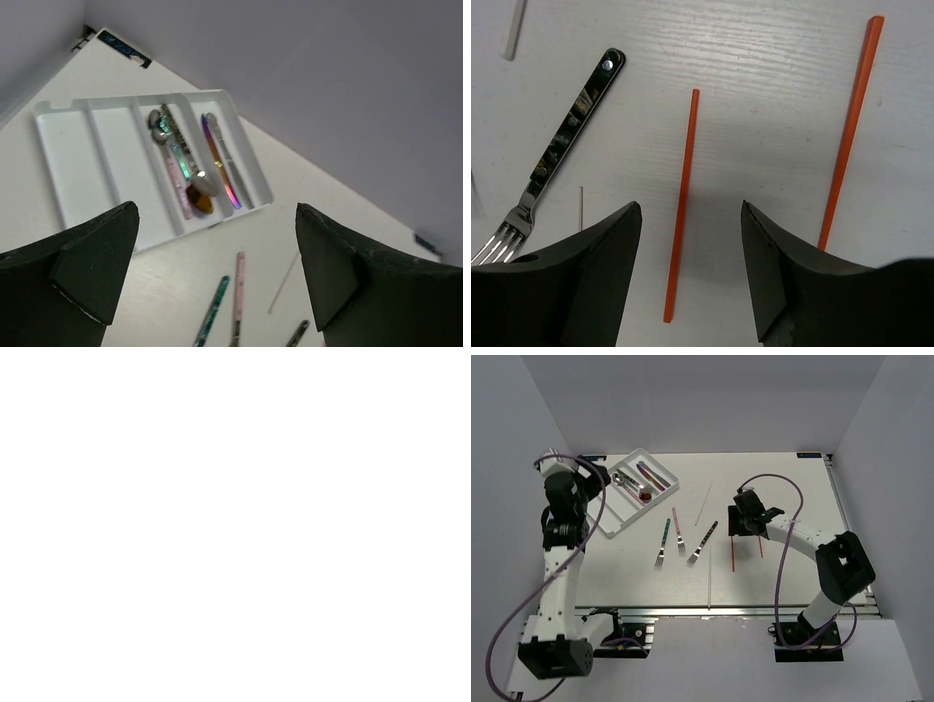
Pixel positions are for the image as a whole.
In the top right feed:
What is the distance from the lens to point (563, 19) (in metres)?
0.189

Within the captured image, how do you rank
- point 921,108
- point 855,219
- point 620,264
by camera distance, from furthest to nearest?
point 855,219, point 921,108, point 620,264

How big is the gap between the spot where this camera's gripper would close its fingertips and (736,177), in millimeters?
63

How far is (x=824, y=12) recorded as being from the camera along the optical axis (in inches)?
6.62

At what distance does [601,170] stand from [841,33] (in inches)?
7.29

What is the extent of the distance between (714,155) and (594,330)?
5.36 inches

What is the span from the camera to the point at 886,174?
188mm

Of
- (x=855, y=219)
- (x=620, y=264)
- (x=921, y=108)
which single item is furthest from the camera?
(x=855, y=219)

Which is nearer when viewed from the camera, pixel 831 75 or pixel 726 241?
pixel 831 75

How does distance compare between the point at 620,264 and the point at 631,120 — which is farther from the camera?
the point at 631,120

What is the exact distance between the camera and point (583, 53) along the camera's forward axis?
0.193 metres

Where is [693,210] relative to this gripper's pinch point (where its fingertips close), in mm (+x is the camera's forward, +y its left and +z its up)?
(63, 1, -8)

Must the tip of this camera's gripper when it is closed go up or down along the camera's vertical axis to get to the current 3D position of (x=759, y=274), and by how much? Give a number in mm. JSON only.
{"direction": "down", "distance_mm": 19}

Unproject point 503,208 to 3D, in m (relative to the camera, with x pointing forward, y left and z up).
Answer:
(0.235, 0.166, -0.026)

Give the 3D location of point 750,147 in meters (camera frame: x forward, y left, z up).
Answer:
(0.195, -0.033, 0.021)

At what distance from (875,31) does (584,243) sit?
0.630 feet

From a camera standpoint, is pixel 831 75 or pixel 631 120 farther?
pixel 631 120

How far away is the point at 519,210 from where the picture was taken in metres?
0.228

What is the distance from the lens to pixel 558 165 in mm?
210

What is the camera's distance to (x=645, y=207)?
0.712ft

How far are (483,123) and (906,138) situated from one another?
303mm

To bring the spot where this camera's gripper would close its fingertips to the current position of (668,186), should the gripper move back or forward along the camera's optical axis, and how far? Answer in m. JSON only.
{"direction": "forward", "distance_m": 0.061}

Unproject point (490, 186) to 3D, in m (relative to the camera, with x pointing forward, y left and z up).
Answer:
(0.230, 0.174, -0.007)

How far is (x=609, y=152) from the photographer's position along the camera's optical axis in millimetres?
209

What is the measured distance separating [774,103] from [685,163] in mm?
72

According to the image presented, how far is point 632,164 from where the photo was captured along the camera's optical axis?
209mm

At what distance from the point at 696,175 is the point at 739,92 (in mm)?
64
